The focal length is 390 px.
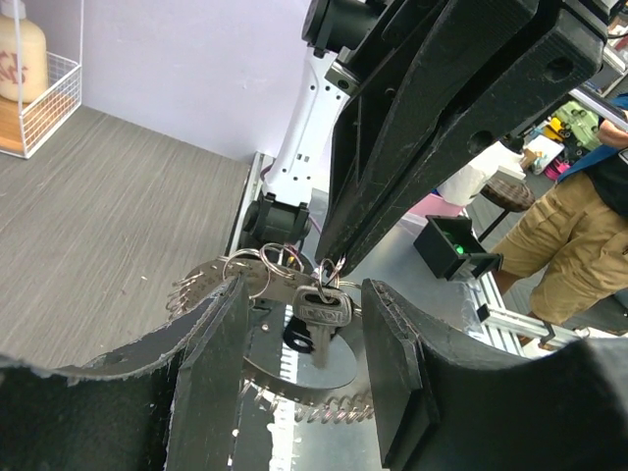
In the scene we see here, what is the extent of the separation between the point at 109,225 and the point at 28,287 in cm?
14.0

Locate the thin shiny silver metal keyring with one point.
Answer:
(257, 270)

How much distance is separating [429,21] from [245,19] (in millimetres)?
625

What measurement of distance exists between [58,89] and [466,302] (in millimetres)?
868

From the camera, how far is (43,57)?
2.089 feet

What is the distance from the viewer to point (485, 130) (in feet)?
0.465

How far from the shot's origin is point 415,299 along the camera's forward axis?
2.373 ft

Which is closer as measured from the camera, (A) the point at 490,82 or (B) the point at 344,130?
(A) the point at 490,82

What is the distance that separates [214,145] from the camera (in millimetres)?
817

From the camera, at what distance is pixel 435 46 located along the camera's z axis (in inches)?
4.90

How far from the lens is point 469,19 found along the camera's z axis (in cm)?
11.7

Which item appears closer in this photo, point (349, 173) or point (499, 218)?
point (349, 173)

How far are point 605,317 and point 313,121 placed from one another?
2.980 meters

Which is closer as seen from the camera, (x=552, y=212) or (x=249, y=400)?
(x=249, y=400)

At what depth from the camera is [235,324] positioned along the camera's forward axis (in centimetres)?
11.5

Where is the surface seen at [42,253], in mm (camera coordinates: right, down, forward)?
(-355, 21, 497)

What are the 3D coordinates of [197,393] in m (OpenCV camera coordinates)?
(-0.024, 0.032, 0.078)

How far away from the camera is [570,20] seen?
0.384 ft
